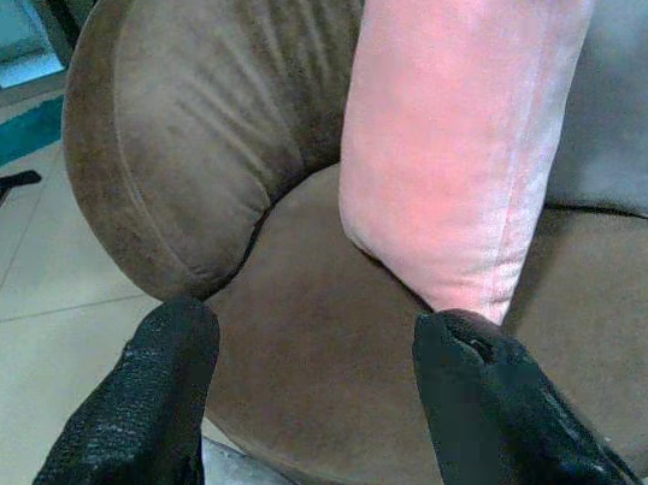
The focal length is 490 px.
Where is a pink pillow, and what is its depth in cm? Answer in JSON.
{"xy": [461, 82], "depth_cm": 37.8}
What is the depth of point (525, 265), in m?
0.546
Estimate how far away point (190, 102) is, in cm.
60.6
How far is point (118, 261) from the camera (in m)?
0.603
